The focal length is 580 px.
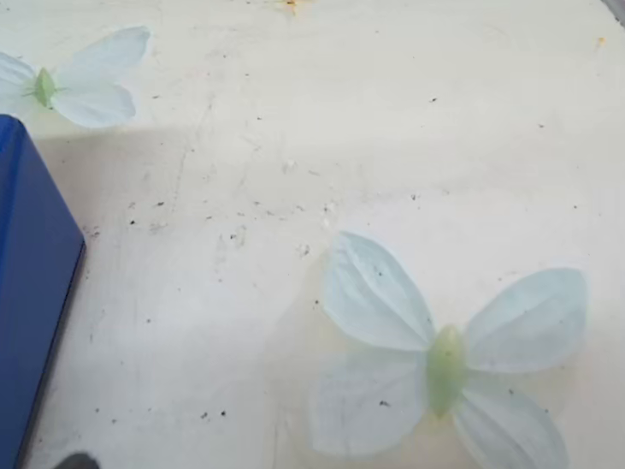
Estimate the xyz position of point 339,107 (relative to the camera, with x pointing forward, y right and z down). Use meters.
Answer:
(0.314, 0.016, -0.066)

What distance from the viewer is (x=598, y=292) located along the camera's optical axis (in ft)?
0.787

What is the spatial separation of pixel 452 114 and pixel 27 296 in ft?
0.701

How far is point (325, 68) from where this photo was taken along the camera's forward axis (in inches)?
13.24

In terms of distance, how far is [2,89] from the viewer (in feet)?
1.075

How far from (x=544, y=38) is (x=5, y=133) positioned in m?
0.310

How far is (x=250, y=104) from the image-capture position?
317 mm

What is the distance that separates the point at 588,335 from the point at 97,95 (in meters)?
0.270

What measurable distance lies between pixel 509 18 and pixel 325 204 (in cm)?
20.4

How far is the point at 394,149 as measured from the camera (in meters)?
0.293

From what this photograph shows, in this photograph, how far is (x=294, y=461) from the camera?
0.205 meters

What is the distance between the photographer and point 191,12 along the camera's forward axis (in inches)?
14.72

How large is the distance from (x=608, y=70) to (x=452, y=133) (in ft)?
0.418

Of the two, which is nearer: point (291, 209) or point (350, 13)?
point (291, 209)

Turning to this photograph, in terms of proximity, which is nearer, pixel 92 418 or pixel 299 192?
pixel 92 418

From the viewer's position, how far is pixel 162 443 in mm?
209

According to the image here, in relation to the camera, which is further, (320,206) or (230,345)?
(320,206)

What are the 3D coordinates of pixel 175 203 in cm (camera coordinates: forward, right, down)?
(27.6, -6.1, -1.5)

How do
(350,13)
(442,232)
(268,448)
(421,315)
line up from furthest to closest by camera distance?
(350,13)
(442,232)
(421,315)
(268,448)

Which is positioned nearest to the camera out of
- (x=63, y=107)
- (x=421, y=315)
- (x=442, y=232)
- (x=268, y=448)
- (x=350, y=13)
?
(x=268, y=448)

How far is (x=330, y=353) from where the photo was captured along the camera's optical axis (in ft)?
0.740

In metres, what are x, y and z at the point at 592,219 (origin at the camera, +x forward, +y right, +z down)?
(0.265, 0.137, -0.007)

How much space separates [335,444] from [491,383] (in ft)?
0.197
